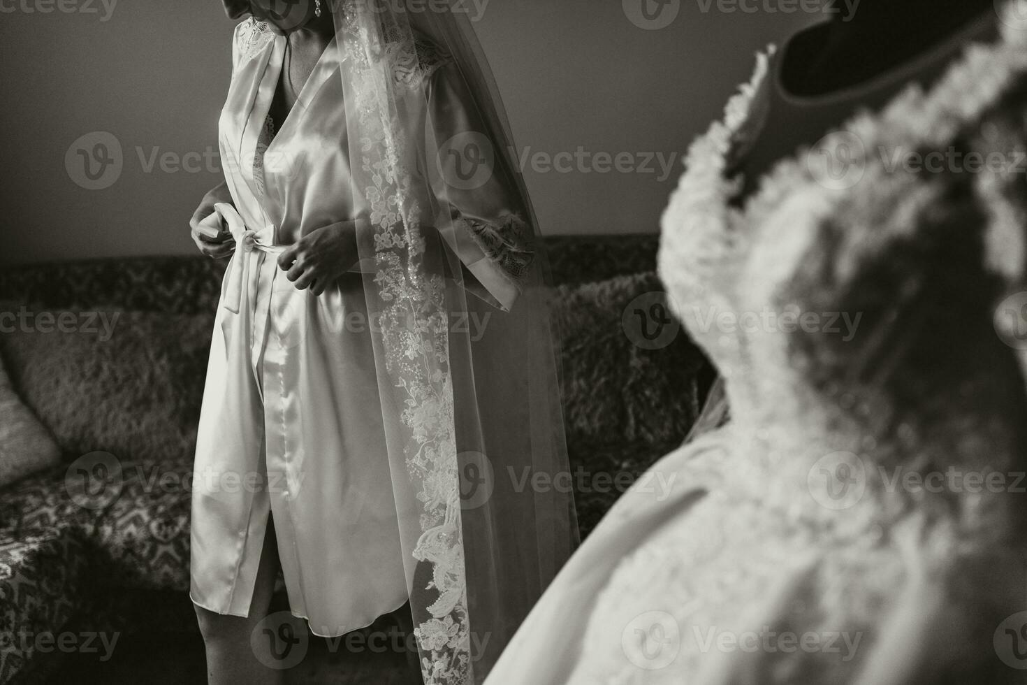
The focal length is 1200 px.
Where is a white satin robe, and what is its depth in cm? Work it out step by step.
Pixel: (301, 369)
Opposite edges: (297, 615), (334, 44)
Size in the image = √((334 − 297)² + (615 − 44)²) = 572 px
Real size ≈ 87.0 cm
Distance from the camera = focal length × real size / size in the image = 1200 × 87.0 / 572 = 182.5 cm
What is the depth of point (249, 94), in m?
1.832
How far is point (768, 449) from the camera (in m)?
1.181
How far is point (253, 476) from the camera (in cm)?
184.5
